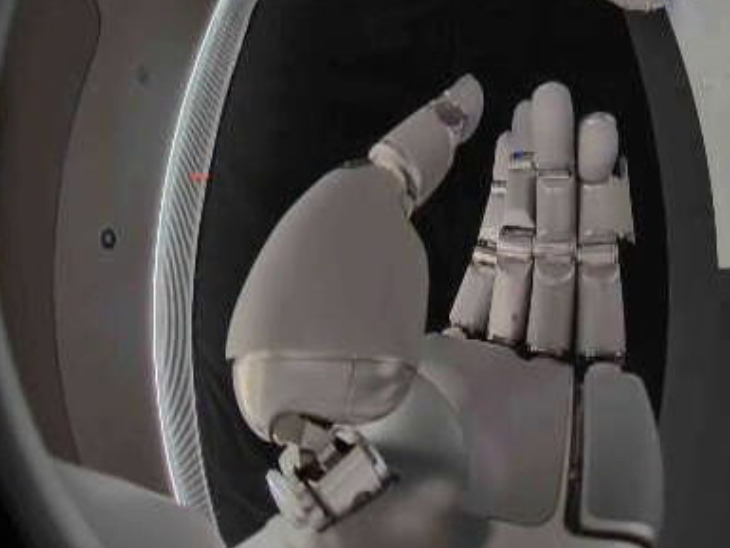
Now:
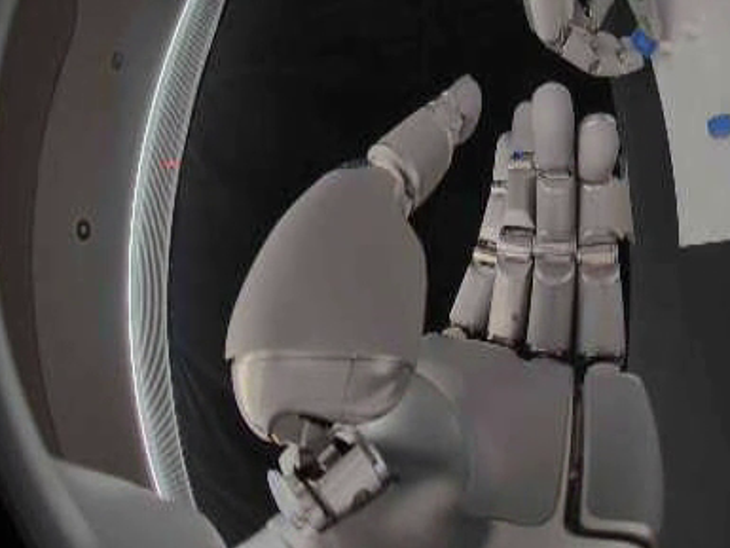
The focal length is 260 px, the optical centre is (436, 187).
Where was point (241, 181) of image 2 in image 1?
[270, 195]
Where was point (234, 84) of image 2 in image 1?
[260, 99]
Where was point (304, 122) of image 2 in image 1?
[334, 138]
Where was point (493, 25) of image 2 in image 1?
[523, 42]
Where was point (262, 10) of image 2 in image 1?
[287, 26]
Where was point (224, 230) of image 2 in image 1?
[252, 244]
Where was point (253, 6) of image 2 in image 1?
[277, 22]
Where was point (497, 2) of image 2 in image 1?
[526, 19]
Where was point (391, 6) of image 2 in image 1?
[419, 23]
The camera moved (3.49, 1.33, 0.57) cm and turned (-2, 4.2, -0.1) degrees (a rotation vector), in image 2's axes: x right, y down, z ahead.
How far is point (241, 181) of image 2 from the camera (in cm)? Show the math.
In image 1: (270, 195)
Lens distortion: too large to triangulate
Depth ≈ 75.1 cm
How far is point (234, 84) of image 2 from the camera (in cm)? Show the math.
In image 1: (260, 99)
Lens distortion: too large to triangulate
Depth ≈ 88.1 cm
